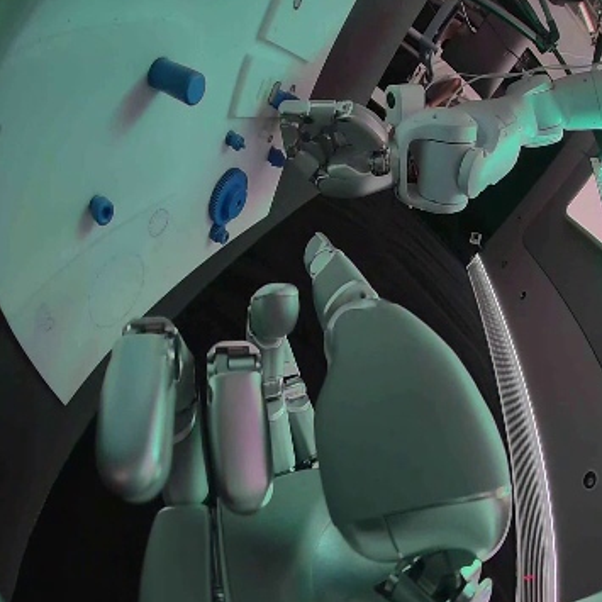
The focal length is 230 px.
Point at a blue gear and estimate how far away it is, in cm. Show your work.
Position in the image: (228, 202)
Opposite edges: (211, 233), (242, 171)
Size in pixels = sqrt((242 - 211)^2 + (233 - 171)^2) = 69 px
Real size ≈ 7.3 cm
Distance from the camera = focal length * real size / size in pixels = 230 * 7.3 / 69 = 24.3 cm
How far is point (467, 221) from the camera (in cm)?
228.1
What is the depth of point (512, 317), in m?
1.617
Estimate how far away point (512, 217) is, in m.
2.060
